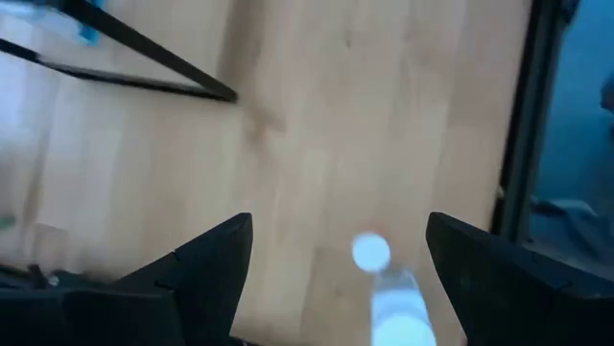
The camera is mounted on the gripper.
Operator: distance camera the surface at 568,247
[millimeters]
Robot: 607
Operator: Roughly how far is the surface at 383,206 from the surface at 273,319 in the actual scene, in millimeters?
Robot: 151
Operator: What's the camera depth reading for the surface at 197,37, in millimeters?
Robot: 316
Operator: What's the depth of the surface at 6,258 in this frame, in millimeters?
Robot: 370
Operator: What's the front-to-back distance from the surface at 188,261 to the surface at 366,47, relative to the camera, in millimeters?
Robot: 215
Operator: What is the depth value of the surface at 273,319, in millimeters?
Robot: 298
Operator: How far off is the surface at 383,206 from whoever took this picture, in millimeters?
Robot: 280
Operator: Kindly provide the distance between the surface at 188,261 and the surface at 568,247. [millimeters]
Robot: 770
